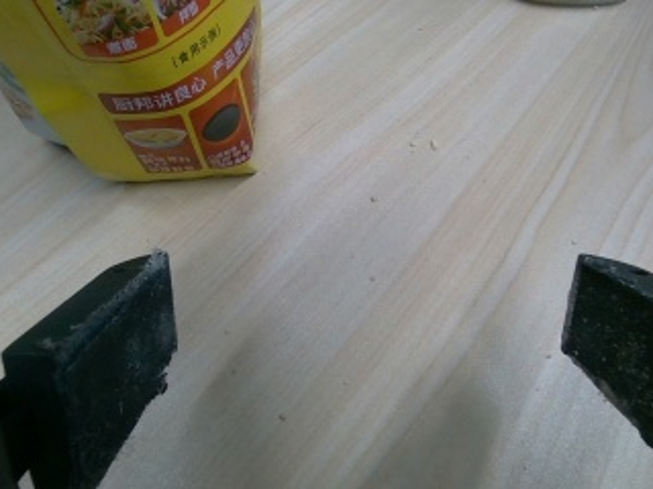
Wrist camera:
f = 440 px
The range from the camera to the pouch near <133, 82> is 0.099 m.
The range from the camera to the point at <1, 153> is 0.152 m.
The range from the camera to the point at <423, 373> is 0.120 m.
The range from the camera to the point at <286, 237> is 0.139 m.
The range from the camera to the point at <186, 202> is 0.145 m.
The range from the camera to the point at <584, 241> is 0.143 m.
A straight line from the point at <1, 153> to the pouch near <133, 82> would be 0.087 m long.
